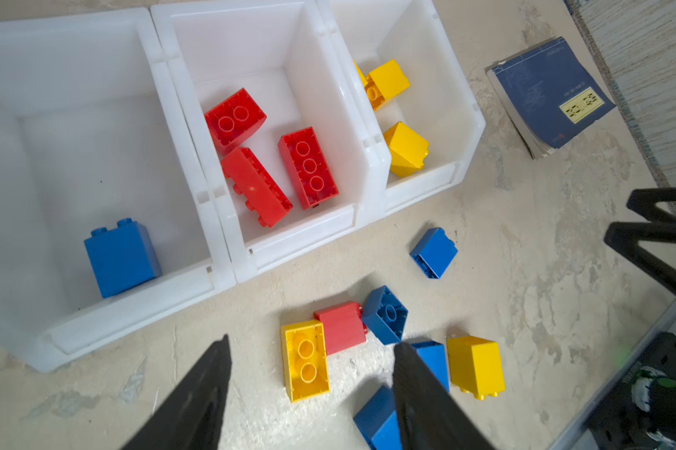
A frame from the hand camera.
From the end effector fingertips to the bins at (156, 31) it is 20 cm.
